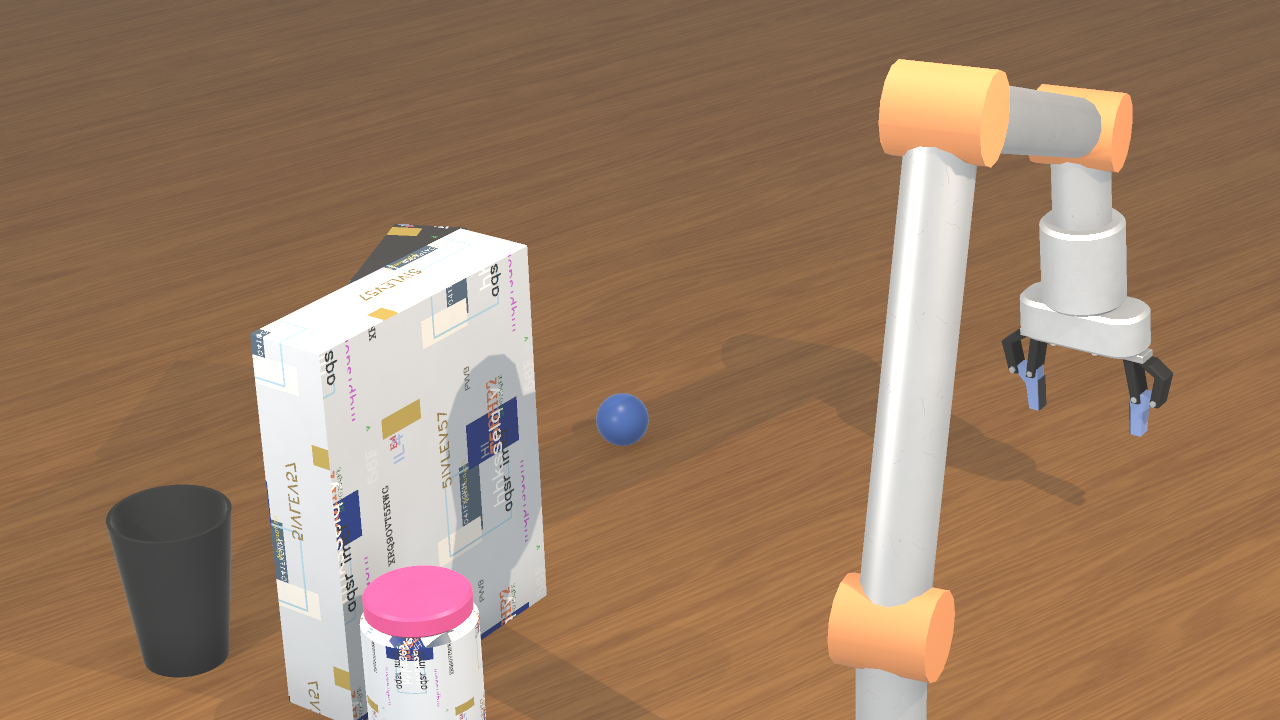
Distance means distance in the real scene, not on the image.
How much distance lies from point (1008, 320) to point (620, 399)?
413mm

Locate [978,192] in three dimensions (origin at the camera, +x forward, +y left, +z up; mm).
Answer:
(2569, -340, 168)

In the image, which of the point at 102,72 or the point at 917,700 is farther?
the point at 102,72

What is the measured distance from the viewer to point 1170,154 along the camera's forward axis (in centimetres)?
264.8

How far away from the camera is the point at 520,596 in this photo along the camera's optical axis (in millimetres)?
1837

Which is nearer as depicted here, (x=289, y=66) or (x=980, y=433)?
(x=980, y=433)

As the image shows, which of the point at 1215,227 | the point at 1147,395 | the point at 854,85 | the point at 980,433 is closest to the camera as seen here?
the point at 1147,395

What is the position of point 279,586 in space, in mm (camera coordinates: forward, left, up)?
(1705, 240, -151)

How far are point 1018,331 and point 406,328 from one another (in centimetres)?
49.7

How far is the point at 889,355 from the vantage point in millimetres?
1483

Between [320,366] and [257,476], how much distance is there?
0.474m

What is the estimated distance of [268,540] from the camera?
6.416 ft

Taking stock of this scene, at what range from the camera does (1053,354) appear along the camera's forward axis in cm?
221.3

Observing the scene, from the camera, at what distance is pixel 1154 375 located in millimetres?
1837

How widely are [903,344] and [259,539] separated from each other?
0.671 metres

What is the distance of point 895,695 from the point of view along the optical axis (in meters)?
1.518

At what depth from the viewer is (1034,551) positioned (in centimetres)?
190.0

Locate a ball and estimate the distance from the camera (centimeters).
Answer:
[622, 419], 205.5 centimeters

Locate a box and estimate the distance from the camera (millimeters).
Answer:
[400, 450], 1686 millimeters
